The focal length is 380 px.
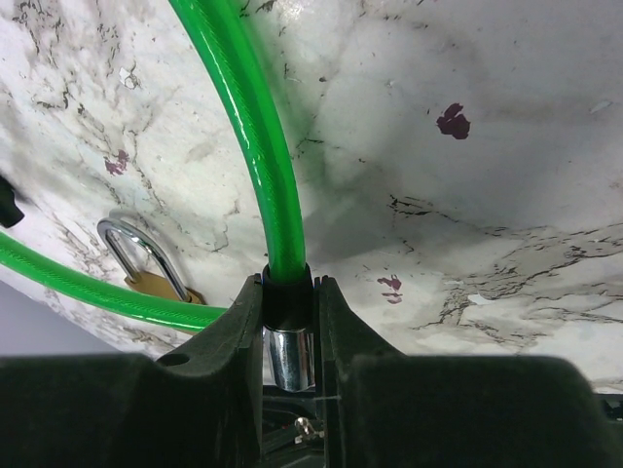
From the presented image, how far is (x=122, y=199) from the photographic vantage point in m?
0.197

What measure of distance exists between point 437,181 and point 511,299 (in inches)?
2.29

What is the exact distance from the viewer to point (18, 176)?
22.8cm

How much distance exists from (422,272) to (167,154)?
0.109 m

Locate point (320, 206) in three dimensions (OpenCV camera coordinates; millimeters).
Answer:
(2, -11, 138)

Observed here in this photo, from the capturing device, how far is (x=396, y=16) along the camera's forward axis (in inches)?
3.16

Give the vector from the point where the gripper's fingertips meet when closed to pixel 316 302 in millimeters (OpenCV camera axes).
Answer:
(7, 1, -28)

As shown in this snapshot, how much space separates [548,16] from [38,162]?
0.232 metres

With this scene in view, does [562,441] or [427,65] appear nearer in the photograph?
[562,441]

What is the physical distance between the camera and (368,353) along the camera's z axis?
7.8 cm

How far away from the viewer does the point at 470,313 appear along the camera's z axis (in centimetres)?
15.2

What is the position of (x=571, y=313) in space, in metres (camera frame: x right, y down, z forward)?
(0.088, 0.026, 0.129)

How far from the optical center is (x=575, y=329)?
0.440 ft

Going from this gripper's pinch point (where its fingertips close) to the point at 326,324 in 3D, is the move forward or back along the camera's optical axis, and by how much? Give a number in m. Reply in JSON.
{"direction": "back", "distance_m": 0.052}

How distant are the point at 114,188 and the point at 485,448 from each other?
7.94 inches

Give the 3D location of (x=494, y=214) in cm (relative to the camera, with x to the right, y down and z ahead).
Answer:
(5.2, -0.6, 11.0)

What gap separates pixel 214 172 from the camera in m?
0.147

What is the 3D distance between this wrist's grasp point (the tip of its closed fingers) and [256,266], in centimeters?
5.0

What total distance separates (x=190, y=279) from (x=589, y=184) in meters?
0.215

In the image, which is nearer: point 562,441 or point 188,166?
point 562,441

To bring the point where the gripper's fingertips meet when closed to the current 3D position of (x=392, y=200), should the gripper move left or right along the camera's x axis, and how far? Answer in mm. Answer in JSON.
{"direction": "right", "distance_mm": 31}

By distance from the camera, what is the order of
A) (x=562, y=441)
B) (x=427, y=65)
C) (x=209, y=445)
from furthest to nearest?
1. (x=427, y=65)
2. (x=209, y=445)
3. (x=562, y=441)

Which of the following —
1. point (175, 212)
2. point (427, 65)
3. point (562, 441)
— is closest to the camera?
point (562, 441)

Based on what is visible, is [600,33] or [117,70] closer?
[600,33]

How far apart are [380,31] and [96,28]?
0.292 feet

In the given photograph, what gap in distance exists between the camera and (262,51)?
0.099 metres

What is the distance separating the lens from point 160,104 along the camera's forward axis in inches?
5.13
